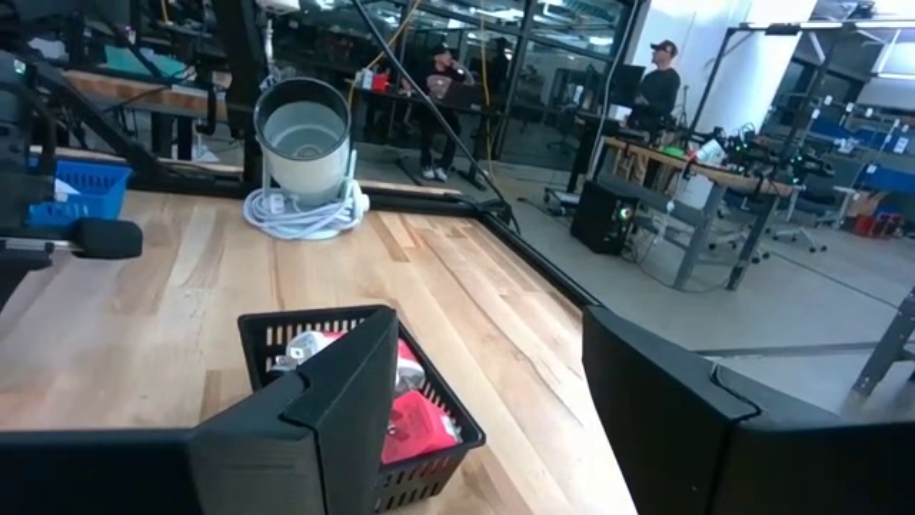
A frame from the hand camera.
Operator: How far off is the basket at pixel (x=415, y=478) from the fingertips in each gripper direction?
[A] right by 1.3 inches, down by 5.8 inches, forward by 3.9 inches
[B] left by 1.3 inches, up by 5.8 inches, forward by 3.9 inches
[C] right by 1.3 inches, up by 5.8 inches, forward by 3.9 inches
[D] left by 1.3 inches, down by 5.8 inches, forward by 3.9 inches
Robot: [D]
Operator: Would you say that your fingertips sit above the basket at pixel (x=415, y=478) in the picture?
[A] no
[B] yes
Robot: [B]
